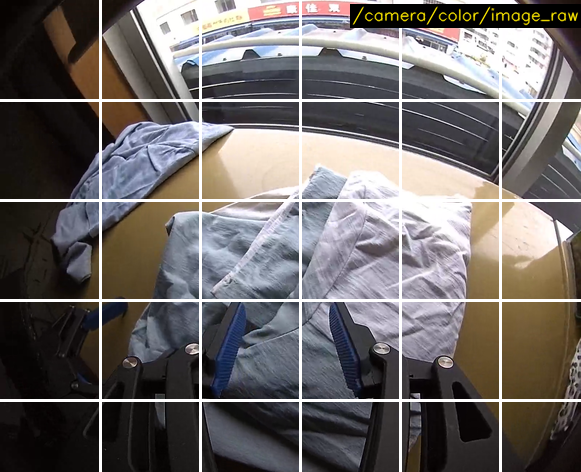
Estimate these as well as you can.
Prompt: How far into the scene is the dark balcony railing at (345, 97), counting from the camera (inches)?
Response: 17.8

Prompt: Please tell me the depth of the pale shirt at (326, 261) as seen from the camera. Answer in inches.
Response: 6.1

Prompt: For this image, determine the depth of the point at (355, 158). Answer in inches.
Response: 8.8

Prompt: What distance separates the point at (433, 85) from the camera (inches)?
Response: 12.3

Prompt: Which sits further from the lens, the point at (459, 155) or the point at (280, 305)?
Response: point at (459, 155)

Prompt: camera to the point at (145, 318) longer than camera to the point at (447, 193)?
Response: No.

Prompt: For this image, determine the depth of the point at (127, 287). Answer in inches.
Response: 7.9

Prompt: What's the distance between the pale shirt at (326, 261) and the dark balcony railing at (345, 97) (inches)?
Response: 19.5

